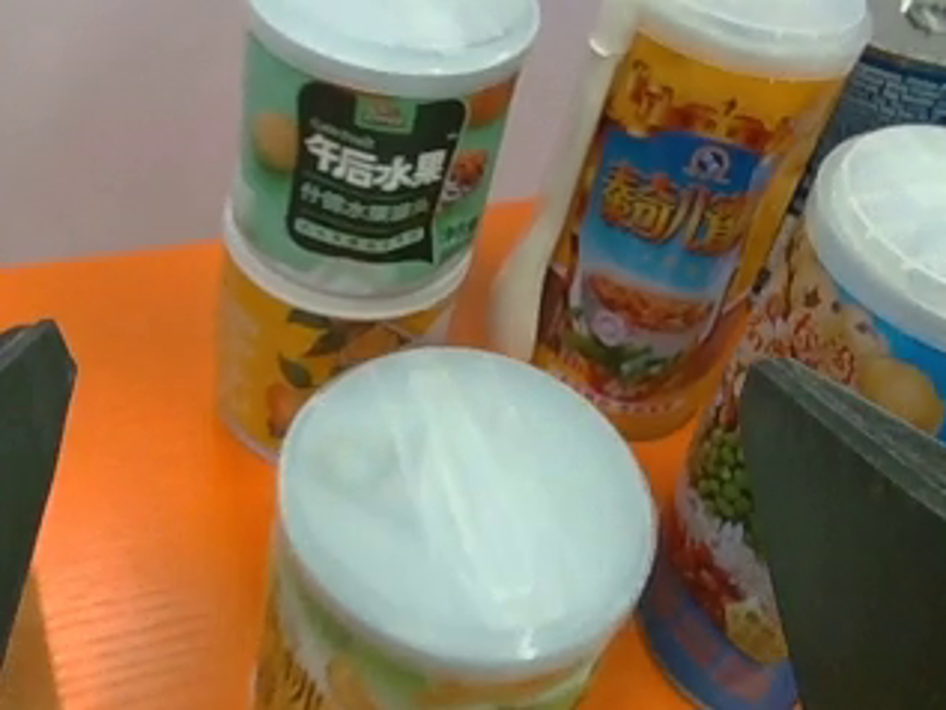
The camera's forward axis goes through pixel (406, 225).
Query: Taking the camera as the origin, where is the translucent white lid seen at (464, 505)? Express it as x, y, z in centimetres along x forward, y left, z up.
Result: (22.4, -1.1, -5.4)
